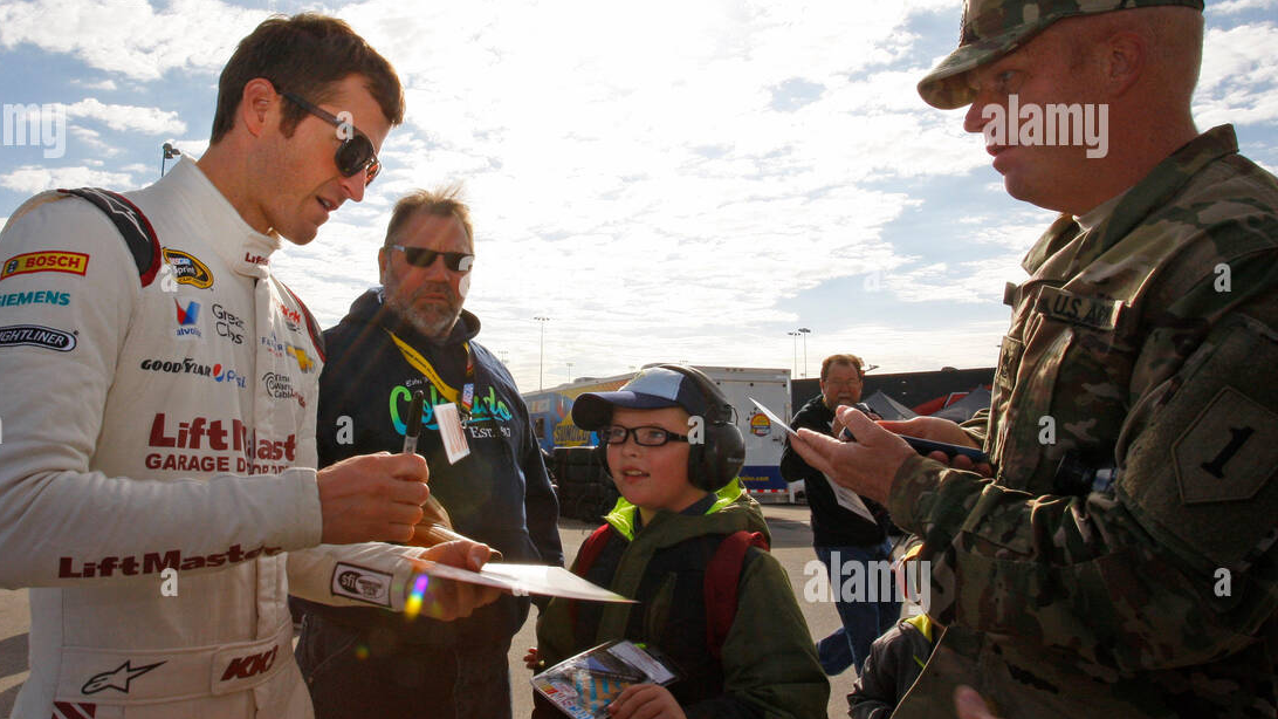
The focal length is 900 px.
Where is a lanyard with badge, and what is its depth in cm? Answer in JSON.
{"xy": [439, 381], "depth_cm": 138.3}
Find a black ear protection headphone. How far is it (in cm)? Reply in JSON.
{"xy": [714, 433], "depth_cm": 116.3}
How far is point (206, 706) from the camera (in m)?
0.757
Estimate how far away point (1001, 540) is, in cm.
70.6
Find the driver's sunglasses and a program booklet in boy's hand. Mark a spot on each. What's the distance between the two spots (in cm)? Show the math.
Driver's sunglasses: pixel (349, 144), depth ≈ 95.5 cm
Program booklet in boy's hand: pixel (602, 677), depth ≈ 93.2 cm
Offset across the image ≈ 61.7 cm
Depth offset = 95.5 − 93.2 = 2.3 cm
Distance = √(offset across the image² + depth offset²) = √(61.7² + 2.3²) = 61.7 cm
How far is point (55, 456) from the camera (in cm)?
66.0
